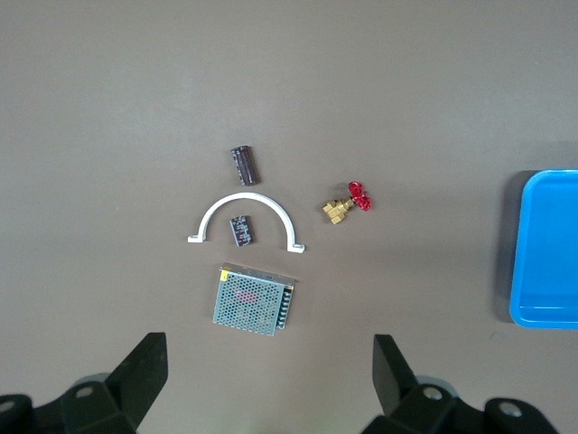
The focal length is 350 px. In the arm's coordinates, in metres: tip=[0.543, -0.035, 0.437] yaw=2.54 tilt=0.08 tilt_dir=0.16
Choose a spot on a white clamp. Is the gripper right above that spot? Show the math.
White clamp: pixel (293, 248)
Where the gripper would land: (301, 219)
Offset right in the picture ≈ -0.013 m
Offset up in the picture ≈ -0.046 m
Picture right, in the arm's axes = (cos(yaw), sin(yaw)) = (cos(2.54), sin(2.54)) = (-0.824, 0.566)
Picture up, in the arm's axes = (-sin(yaw), cos(yaw)) = (-0.566, -0.824)
Move = offset right × picture right + offset up × picture up = -0.013 × (-0.824, 0.566) + (-0.046) × (-0.566, -0.824) = (0.037, 0.031) m
New position = tip + move = (0.543, -0.035) + (0.037, 0.031) = (0.580, -0.004) m
Length of the move = √(0.037² + 0.031²) = 0.048 m
Lined up (within 0.02 m)? 0.048 ≥ 0.02, so no
